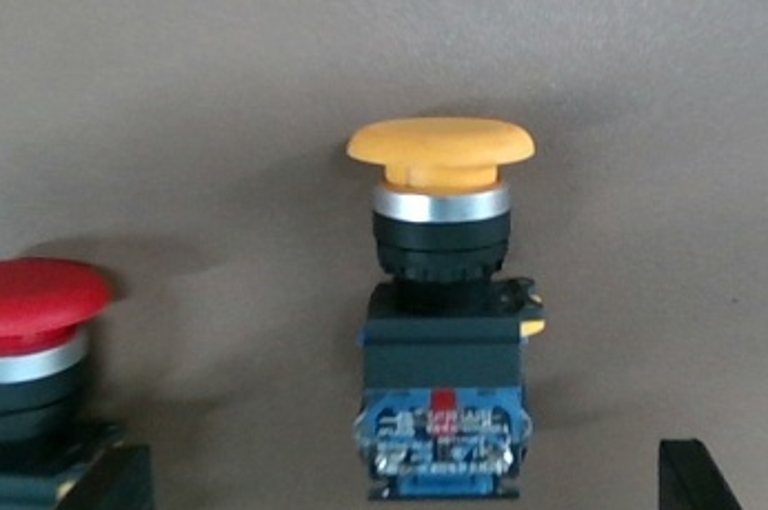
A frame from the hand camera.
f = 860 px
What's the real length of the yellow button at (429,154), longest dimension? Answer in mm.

39 millimeters.

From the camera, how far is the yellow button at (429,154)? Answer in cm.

18.3 centimeters.

